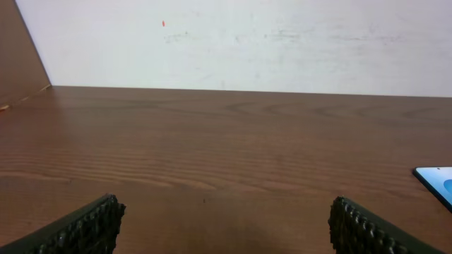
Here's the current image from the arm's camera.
Prompt: How far are the fingers' ends from the phone at (433, 176)?
Response: 38.2 cm

